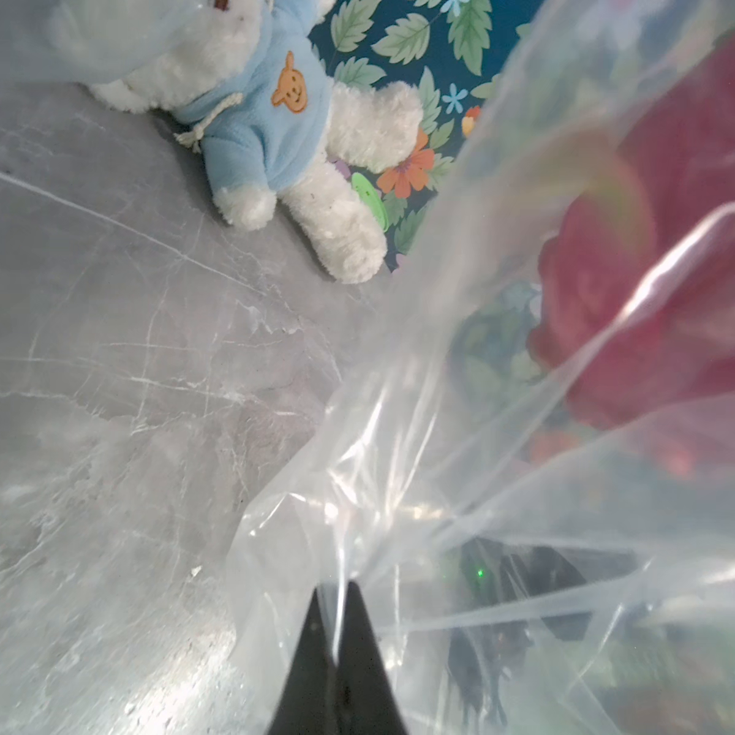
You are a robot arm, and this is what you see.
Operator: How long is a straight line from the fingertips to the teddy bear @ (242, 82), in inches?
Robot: From the fingertips, the distance to the teddy bear @ (242, 82) comes to 12.6 inches.
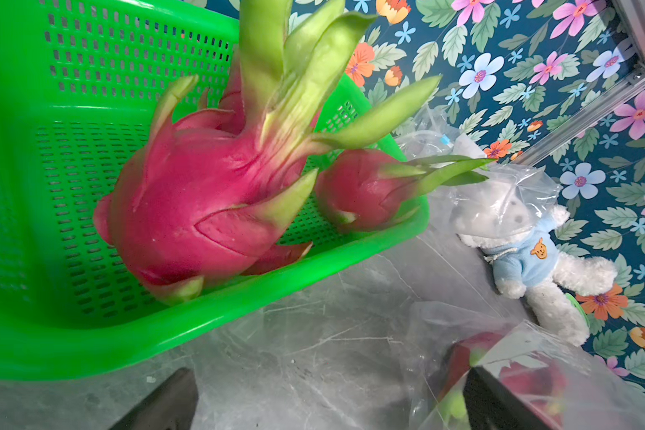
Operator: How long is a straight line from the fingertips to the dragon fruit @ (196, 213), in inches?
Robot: From the fingertips, the distance to the dragon fruit @ (196, 213) comes to 4.1 inches.
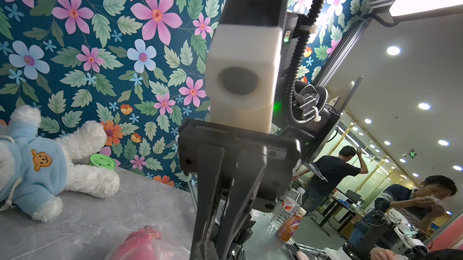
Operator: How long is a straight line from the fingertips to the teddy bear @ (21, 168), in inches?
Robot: From the fingertips, the distance to the teddy bear @ (21, 168) comes to 15.5 inches.
